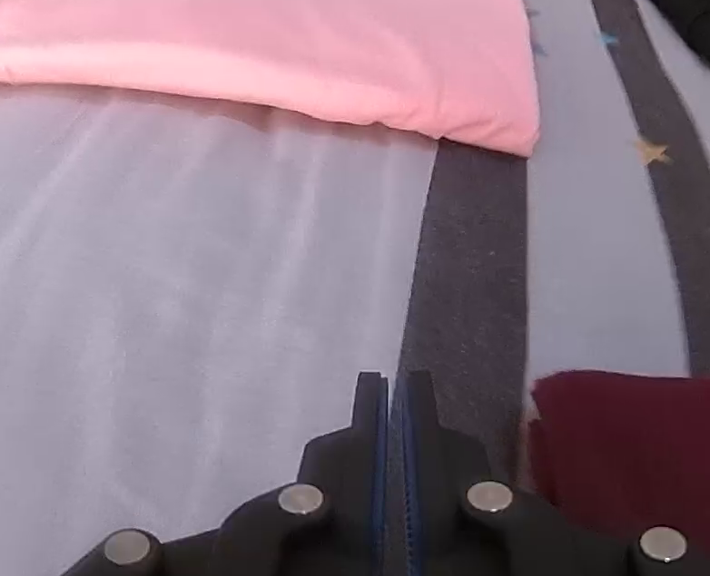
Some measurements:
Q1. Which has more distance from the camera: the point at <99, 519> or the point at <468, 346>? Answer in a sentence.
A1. It would be the point at <468, 346>.

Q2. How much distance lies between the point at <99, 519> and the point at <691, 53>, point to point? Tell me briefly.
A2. Straight line: 41.3 centimetres.

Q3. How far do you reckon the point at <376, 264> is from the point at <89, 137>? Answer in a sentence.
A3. It's about 13.9 centimetres.

